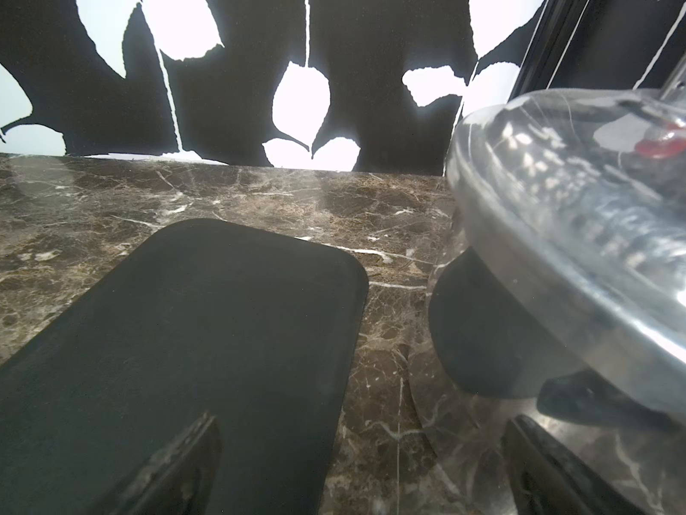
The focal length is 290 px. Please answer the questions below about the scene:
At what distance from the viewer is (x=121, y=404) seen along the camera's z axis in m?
0.17

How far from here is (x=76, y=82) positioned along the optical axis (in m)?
0.35

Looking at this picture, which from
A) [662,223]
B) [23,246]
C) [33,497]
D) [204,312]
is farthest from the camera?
[23,246]

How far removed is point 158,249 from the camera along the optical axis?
26.4cm

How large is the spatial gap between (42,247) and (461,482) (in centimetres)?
36.7

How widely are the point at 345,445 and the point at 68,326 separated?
0.20 metres

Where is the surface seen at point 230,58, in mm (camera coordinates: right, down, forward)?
(-128, -213, 342)

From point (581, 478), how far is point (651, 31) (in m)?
0.45

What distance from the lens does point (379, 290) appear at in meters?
0.25

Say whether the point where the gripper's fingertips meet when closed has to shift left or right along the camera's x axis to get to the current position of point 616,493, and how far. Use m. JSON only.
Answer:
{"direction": "right", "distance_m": 0.053}

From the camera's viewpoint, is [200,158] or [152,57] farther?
[200,158]

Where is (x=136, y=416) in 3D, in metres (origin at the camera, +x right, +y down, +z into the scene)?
(-0.115, 0.082, 0.166)

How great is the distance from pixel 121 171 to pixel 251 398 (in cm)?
32.4

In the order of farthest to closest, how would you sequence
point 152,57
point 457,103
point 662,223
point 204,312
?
point 457,103 > point 152,57 > point 204,312 > point 662,223

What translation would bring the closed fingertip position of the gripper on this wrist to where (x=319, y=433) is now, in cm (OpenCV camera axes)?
(-1.9, 4.4, 7.5)

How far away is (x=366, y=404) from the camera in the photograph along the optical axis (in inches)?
7.22

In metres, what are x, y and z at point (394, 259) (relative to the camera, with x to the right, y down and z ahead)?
(0.052, 0.002, 0.284)

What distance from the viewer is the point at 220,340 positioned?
0.675 ft

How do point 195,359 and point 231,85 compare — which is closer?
point 195,359

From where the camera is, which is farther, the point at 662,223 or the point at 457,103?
the point at 457,103

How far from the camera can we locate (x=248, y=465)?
15.5 cm

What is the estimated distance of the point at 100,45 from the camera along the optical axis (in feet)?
1.08

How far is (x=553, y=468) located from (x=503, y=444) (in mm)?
29

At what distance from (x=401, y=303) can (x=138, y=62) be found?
1.256 ft

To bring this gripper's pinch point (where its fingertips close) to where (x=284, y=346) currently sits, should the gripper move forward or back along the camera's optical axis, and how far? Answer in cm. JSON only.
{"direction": "forward", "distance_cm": 11.3}

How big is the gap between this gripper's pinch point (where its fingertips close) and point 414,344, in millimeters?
128

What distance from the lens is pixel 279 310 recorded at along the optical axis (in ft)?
0.75
